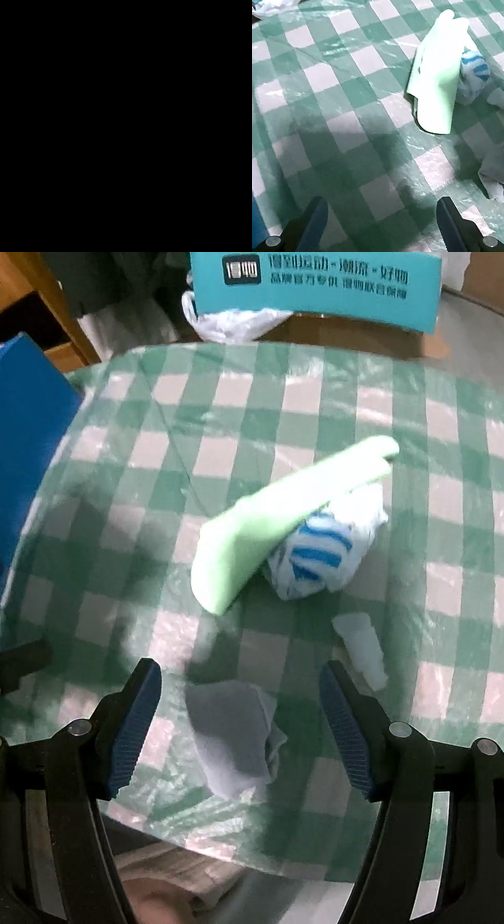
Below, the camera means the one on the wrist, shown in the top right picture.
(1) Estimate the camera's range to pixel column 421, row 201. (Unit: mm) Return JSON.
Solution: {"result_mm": 181}
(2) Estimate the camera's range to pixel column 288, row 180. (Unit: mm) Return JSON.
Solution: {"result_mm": 171}
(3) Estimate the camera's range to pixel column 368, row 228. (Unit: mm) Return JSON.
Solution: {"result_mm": 167}
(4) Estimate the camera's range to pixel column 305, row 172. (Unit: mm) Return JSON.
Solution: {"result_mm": 176}
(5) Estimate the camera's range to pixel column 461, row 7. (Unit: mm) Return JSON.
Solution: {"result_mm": 270}
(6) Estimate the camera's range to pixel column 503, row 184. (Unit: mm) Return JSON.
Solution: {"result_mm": 156}
